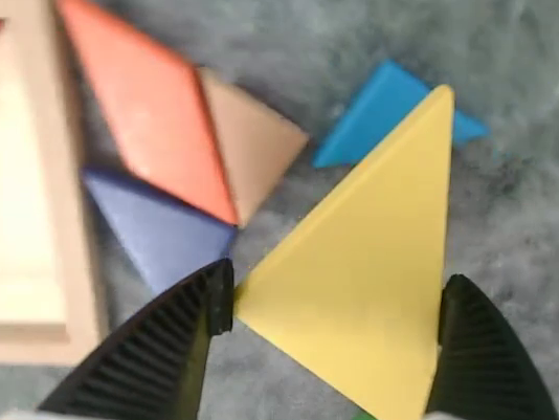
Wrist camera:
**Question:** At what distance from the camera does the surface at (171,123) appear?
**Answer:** approximately 0.13 m

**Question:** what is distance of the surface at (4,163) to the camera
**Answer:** approximately 0.14 m

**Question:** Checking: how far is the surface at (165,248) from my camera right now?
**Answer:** approximately 0.15 m

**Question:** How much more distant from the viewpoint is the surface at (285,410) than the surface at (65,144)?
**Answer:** approximately 0.05 m

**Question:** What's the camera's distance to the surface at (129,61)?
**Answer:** approximately 0.13 m

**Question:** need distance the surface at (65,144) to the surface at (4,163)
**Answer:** approximately 0.03 m

